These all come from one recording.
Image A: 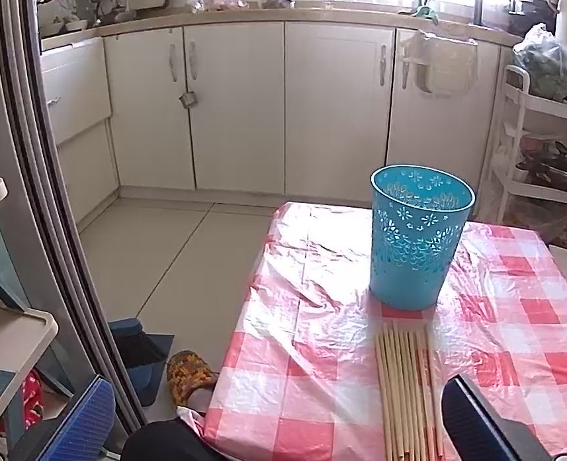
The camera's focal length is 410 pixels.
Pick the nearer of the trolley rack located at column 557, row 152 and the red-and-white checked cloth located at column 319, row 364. The red-and-white checked cloth
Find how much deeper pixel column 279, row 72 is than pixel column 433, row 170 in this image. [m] Roughly 0.822 m
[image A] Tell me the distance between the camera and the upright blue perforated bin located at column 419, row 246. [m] Roughly 0.449 m
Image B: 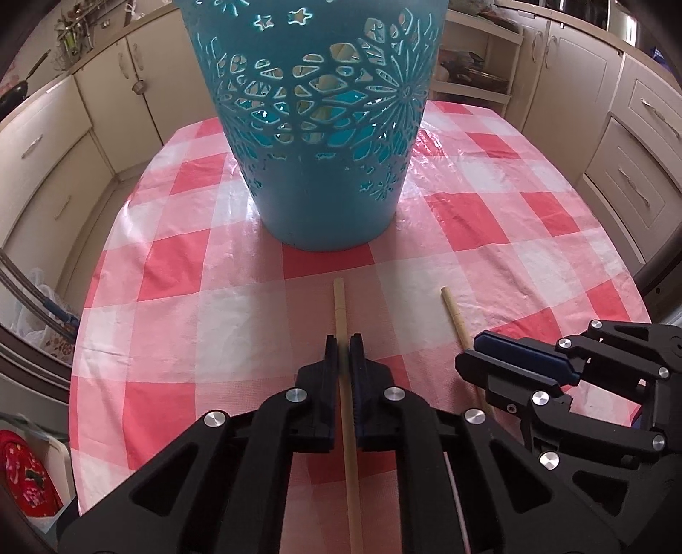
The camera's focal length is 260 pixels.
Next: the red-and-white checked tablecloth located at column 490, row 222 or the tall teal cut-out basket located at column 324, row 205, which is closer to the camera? The tall teal cut-out basket
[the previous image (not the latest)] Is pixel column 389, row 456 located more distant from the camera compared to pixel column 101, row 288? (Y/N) N
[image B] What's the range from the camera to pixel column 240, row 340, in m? Roughly 0.131 m
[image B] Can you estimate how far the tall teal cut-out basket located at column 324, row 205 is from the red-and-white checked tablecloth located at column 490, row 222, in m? Roughly 0.133 m
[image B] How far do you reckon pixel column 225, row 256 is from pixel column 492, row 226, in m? Roughly 0.194 m
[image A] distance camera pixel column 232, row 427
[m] Roughly 0.351 m
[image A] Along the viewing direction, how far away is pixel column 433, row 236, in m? Roughly 0.439 m
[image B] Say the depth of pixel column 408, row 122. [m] Roughly 0.100 m
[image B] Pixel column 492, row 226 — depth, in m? Roughly 0.172 m
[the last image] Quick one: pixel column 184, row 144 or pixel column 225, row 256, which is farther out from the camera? Pixel column 184, row 144
